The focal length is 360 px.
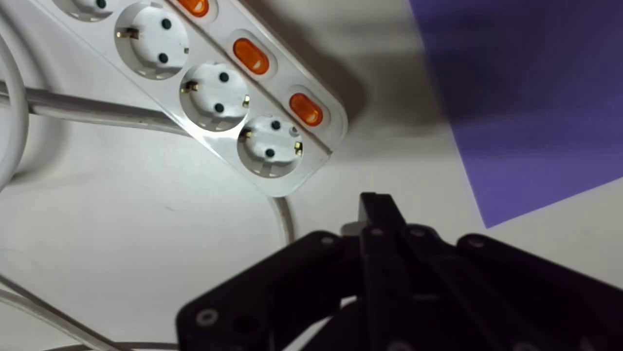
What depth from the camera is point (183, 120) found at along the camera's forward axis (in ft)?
0.676

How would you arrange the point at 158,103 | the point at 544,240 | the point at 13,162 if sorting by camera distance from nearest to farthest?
the point at 158,103 < the point at 13,162 < the point at 544,240

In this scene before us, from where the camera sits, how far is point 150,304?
0.307 metres

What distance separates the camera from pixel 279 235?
0.910 feet

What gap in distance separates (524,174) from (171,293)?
29.5cm

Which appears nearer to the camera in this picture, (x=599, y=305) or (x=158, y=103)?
(x=599, y=305)

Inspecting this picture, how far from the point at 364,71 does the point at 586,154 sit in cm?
17.3

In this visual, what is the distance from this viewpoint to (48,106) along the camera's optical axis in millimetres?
226

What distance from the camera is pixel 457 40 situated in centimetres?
22.6

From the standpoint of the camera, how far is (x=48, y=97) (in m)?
0.238

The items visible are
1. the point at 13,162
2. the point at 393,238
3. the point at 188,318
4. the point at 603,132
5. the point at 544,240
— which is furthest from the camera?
the point at 544,240

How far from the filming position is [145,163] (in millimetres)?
257

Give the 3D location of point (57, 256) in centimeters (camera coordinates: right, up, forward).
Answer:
(-20.6, -6.4, 28.7)

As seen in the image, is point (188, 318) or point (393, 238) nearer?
point (188, 318)

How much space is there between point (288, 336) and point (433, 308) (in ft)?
0.139

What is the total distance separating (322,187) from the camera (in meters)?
0.265

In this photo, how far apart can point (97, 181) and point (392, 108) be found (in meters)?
0.219

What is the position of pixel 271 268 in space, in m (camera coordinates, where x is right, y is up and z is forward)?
(-0.012, -0.027, 0.105)

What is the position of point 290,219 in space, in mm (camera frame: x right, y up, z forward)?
(-18, -32, 275)

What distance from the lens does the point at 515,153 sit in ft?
0.838

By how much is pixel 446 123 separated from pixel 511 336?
19.4cm

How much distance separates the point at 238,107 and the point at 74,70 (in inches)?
4.42

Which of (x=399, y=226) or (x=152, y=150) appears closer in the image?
(x=399, y=226)
